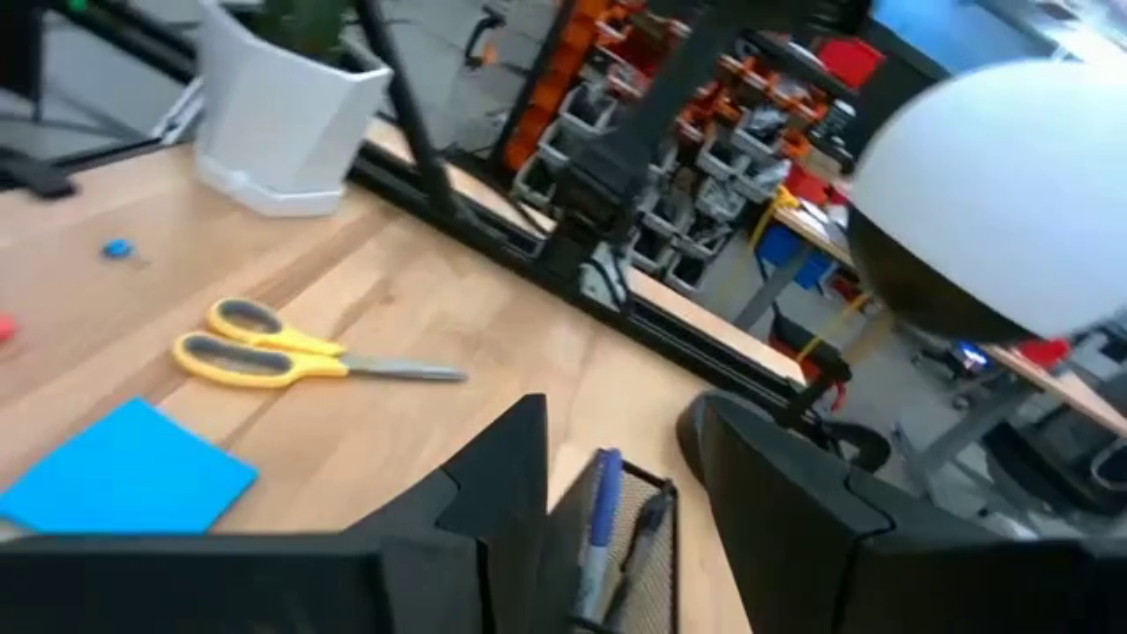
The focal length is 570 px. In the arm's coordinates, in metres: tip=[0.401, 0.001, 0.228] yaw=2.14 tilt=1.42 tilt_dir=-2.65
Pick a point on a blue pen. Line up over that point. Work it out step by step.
Blue pen: pixel (599, 504)
Going straight down, the gripper lands: below the picture
Error right in the picture ~ 0.080 m
Error up in the picture ~ 0.122 m
Picture right, in the arm's axes = (cos(yaw), sin(yaw)) = (cos(2.14), sin(2.14)) = (-0.539, 0.842)
Picture up, in the arm's axes = (-sin(yaw), cos(yaw)) = (-0.842, -0.539)
Move = error right * picture right + error up * picture up = 0.080 * (-0.539, 0.842) + 0.122 * (-0.842, -0.539) = (-0.146, 0.002) m
Target = tip + move = (0.401, 0.001) + (-0.146, 0.002) = (0.255, 0.003) m
Length of the move = sqrt((-0.146)**2 + 0.002**2) = 0.146 m
Lined up before the move (within 0.02 m)? 0.146 >= 0.02, so no
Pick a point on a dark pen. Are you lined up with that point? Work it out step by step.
Dark pen: pixel (647, 527)
Going straight down, the gripper lands: below the picture
Error right in the picture ~ 0.107 m
Error up in the picture ~ 0.115 m
Picture right, in the arm's axes = (cos(yaw), sin(yaw)) = (cos(2.14), sin(2.14)) = (-0.539, 0.842)
Picture up, in the arm's axes = (-sin(yaw), cos(yaw)) = (-0.842, -0.539)
Move = error right * picture right + error up * picture up = 0.107 * (-0.539, 0.842) + 0.115 * (-0.842, -0.539) = (-0.155, 0.028) m
Target = tip + move = (0.401, 0.001) + (-0.155, 0.028) = (0.246, 0.029) m
Length of the move = sqrt((-0.155)**2 + 0.028**2) = 0.158 m
Lined up (within 0.02 m)? 0.158 >= 0.02, so no
